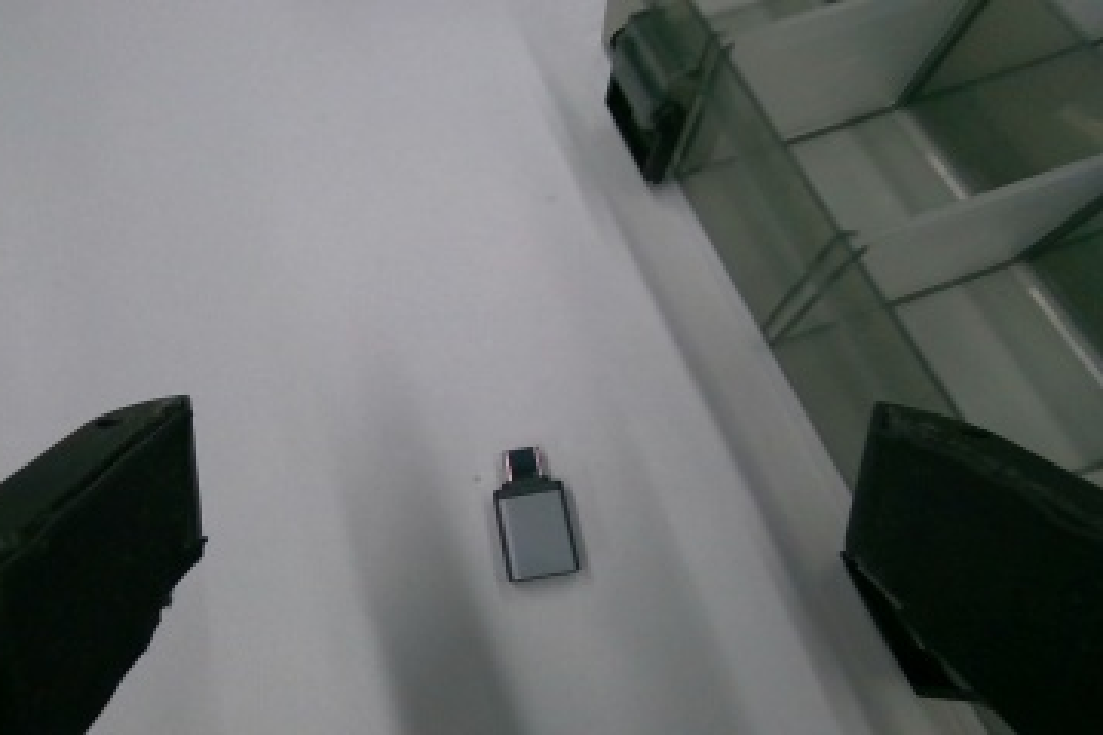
Question: How long is it, the small dark adapter?
Answer: Approximately 2.5 cm

Question: I need the width of the small dark adapter.
Answer: Approximately 1.4 cm

